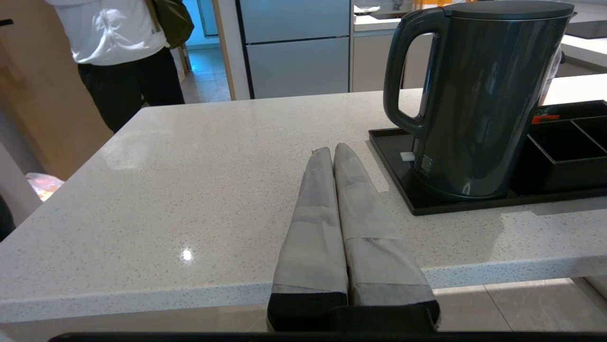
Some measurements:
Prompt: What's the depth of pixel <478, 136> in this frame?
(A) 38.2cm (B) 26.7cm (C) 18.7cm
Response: A

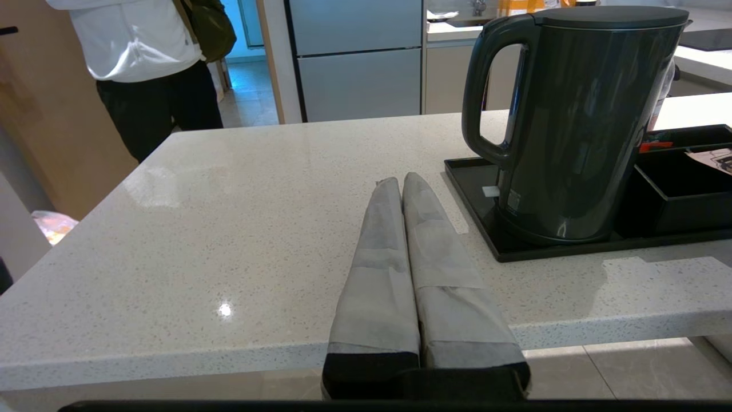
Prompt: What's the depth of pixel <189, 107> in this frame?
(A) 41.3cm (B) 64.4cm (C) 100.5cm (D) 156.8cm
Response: D

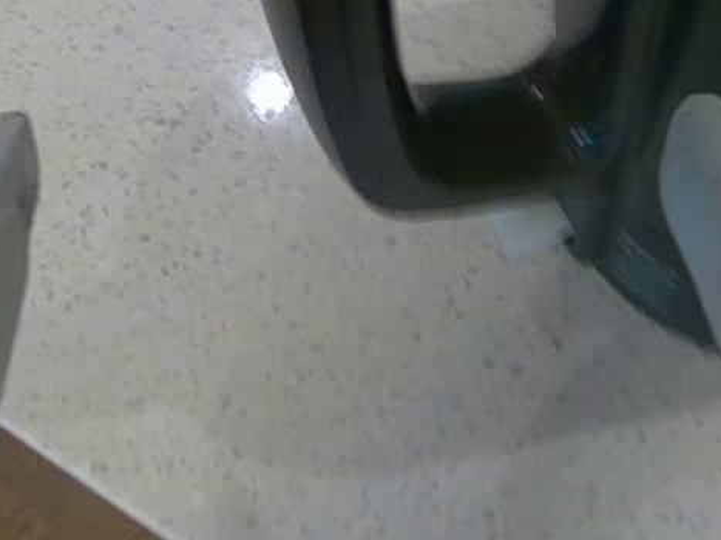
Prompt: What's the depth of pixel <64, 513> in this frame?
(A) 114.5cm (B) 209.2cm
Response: A

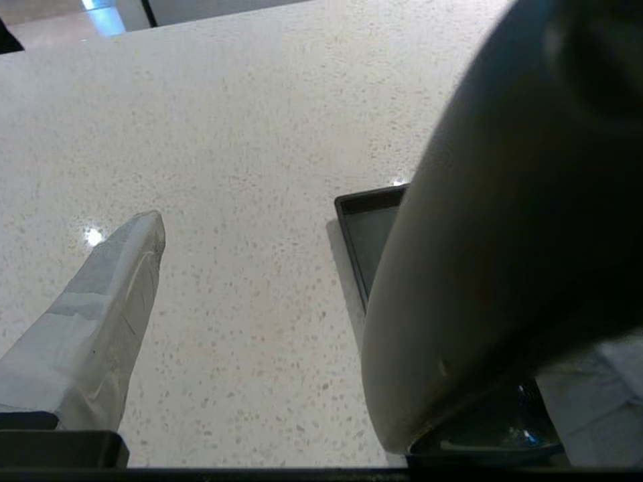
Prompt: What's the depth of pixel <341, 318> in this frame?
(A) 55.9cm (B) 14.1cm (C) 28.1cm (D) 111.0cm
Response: C

